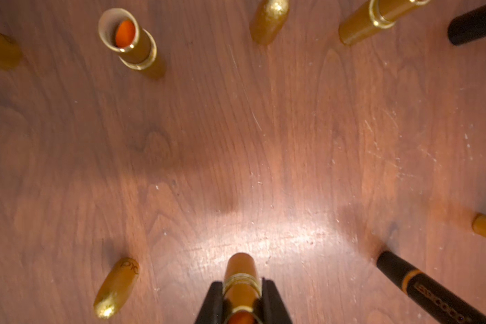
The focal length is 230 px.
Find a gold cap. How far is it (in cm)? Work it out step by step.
Location: (268, 17)
Opposite edges: (257, 10), (283, 25)
Size in pixels = √((283 - 257)² + (25 - 10)²) = 30 px
True size ≈ 1.8 cm
Distance = focal length × true size / size in pixels = 230 × 1.8 / 30 = 13.8 cm
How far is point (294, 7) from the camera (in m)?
0.16
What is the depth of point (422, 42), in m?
0.18
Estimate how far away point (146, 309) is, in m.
0.18
